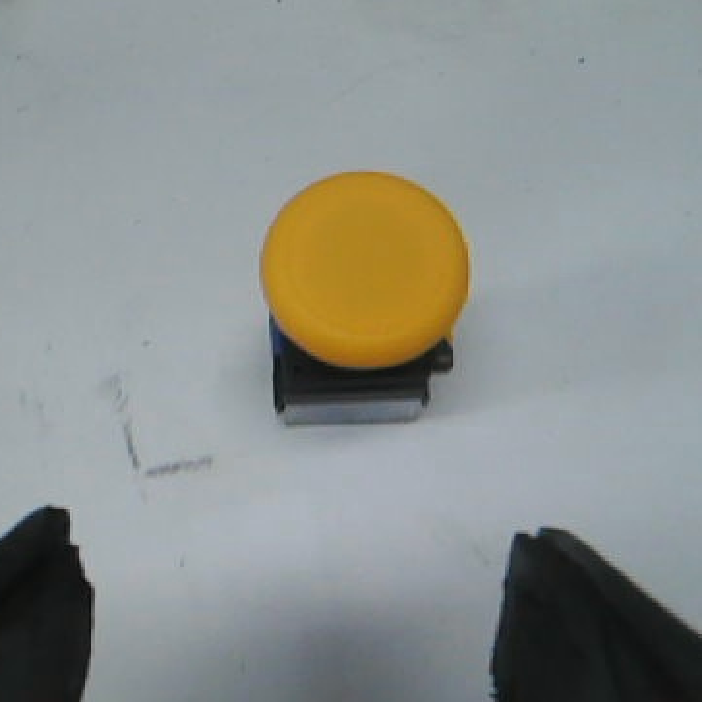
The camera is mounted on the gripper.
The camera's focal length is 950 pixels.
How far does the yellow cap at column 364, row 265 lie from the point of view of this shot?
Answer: 16.8 centimetres
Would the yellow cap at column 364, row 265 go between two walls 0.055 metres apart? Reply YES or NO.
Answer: YES
